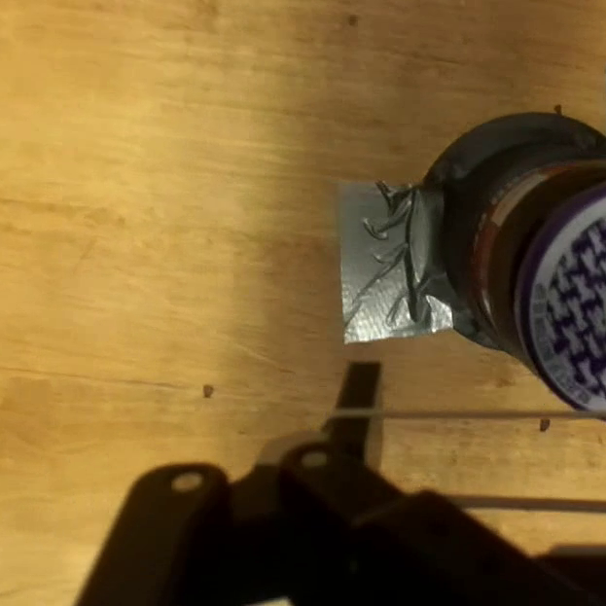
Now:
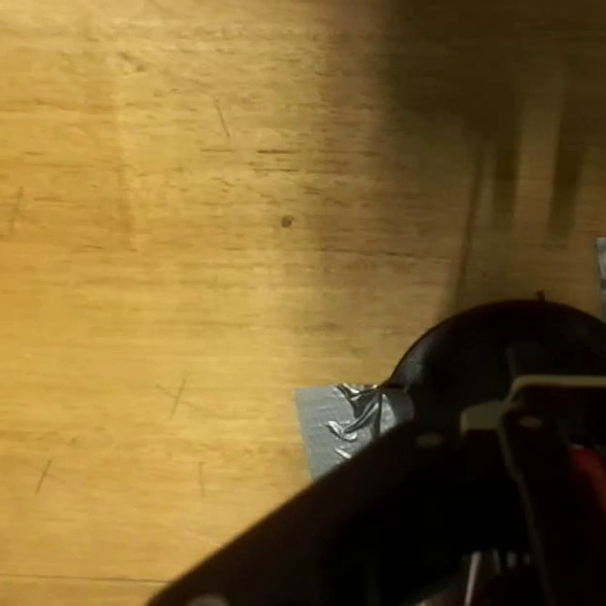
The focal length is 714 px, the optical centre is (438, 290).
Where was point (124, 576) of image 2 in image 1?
[140, 378]
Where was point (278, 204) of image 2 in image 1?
[348, 4]
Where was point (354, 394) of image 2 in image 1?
[390, 191]
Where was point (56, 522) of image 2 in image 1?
[85, 313]
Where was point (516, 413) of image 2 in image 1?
on the gripper
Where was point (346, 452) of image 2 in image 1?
[376, 252]
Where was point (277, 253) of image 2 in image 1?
[340, 48]
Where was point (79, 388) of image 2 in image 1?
[138, 165]
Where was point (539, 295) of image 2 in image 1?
[556, 109]
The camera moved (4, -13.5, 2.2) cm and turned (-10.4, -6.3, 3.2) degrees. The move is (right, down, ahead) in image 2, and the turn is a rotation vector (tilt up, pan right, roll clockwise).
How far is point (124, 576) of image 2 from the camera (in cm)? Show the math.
Same point in image 1: (140, 378)
Lens distortion: small
With the camera's turn undone = (140, 378) rotated by (10.4, 6.3, -3.2) degrees = (232, 261)
Parallax in y = 261 - 576 = -315 px
Pixels from centre = 261 - 290 = -29 px
Depth = (focal length · move down - pixels from centre · move ahead) / parallax = (714 · (-13.5) - (-29) · 2.2) / (-315) = (-9639 - (-63.8)) / (-315) = -9575.2 / (-315) = 30.4 cm
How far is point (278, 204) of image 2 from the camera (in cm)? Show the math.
Same point in image 1: (348, 4)
Lens distortion: small
With the camera's turn undone = (348, 4) rotated by (10.4, 6.3, -3.2) degrees = (401, -152)
Parallax in y = -152 - 204 = -356 px
Pixels from centre = -152 - 290 = -442 px
Depth = (focal length · move down - pixels from centre · move ahead) / parallax = (714 · (-13.5) - (-442) · 2.2) / (-356) = (-9639 - (-972.4)) / (-356) = -8666.6 / (-356) = 24.3 cm
